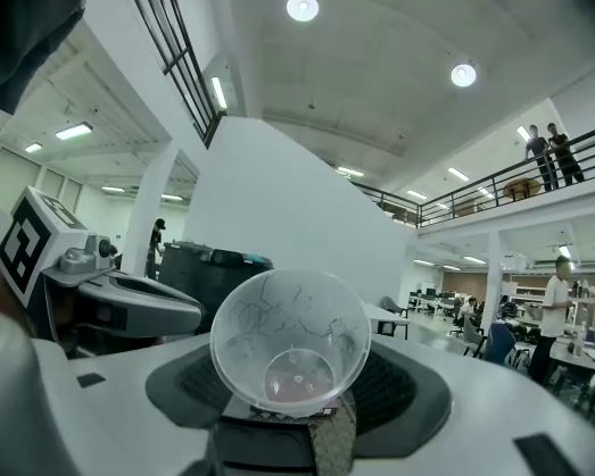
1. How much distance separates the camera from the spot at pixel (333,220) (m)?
Around 2.79 m
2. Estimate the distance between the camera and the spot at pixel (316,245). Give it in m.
Around 2.69 m
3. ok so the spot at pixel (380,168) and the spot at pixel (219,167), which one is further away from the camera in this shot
The spot at pixel (380,168)
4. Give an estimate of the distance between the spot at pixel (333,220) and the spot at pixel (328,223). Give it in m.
Around 0.11 m
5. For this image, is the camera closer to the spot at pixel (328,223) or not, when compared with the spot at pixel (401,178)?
Yes
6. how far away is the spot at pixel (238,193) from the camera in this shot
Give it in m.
Around 2.64 m
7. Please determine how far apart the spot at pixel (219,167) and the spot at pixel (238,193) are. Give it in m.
Around 0.63 m
